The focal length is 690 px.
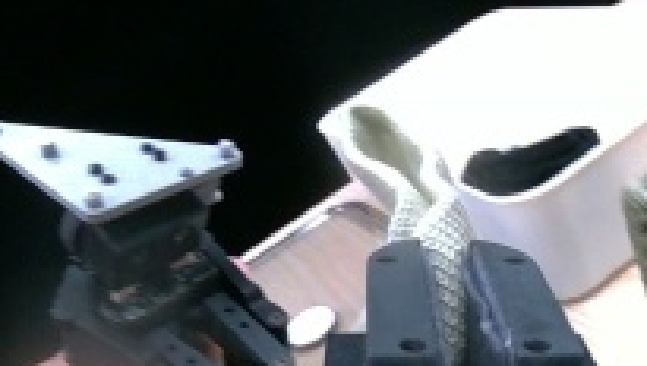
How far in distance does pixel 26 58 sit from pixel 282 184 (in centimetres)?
51.3

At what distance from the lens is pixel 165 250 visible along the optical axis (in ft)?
0.883

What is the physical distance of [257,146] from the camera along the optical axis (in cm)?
140.6

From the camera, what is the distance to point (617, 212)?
0.339m

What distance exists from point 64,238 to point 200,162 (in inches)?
2.37

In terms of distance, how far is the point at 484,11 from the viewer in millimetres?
1550

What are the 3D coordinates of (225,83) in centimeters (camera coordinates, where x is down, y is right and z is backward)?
(-18.7, -18.3, -135.9)

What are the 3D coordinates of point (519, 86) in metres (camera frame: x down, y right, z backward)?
(-0.083, 0.170, -0.591)

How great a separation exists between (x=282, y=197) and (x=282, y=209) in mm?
27

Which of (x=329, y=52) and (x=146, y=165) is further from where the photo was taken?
(x=329, y=52)

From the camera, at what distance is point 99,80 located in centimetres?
126.7

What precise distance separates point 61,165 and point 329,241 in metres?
0.328

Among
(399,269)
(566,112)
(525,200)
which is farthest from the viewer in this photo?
(566,112)

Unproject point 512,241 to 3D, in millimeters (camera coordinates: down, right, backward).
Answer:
(30, 98, -346)

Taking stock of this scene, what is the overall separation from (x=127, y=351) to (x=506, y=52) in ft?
1.481

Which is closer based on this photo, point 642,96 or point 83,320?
point 83,320

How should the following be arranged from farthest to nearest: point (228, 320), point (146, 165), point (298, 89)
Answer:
point (298, 89) > point (228, 320) > point (146, 165)

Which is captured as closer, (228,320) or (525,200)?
(228,320)

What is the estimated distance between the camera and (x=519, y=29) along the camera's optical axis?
0.582 meters

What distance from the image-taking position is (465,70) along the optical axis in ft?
1.978

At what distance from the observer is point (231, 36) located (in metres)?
1.346

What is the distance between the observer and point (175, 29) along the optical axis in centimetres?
130.3
